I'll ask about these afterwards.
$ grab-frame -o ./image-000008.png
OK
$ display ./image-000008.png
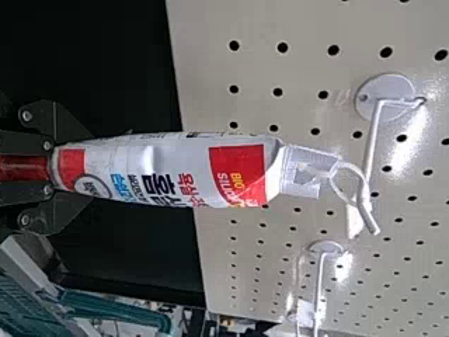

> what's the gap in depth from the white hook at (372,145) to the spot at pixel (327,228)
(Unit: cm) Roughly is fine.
Relative to the white hook at (372,145), the spot at pixel (327,228) is further back by 13 cm.
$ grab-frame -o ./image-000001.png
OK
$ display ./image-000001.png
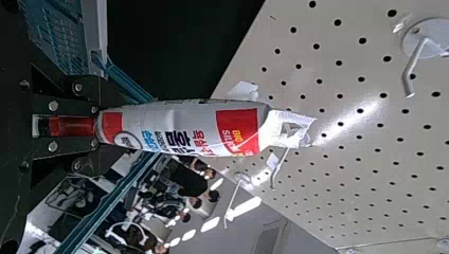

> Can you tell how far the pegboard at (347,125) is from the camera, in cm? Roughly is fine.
In camera coordinates, the pegboard at (347,125) has a depth of 28 cm.
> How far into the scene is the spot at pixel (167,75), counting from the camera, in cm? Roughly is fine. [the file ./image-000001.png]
From where the picture was taken, the spot at pixel (167,75) is about 39 cm away.
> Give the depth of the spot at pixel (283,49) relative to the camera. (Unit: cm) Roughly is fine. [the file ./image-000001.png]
The estimated depth of the spot at pixel (283,49) from the camera is 25 cm.
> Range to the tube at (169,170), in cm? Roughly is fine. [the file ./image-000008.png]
The camera sees the tube at (169,170) at a depth of 11 cm.
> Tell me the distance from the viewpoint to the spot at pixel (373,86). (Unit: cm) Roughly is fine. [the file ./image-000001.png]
From the lens, the spot at pixel (373,86) is about 23 cm away.
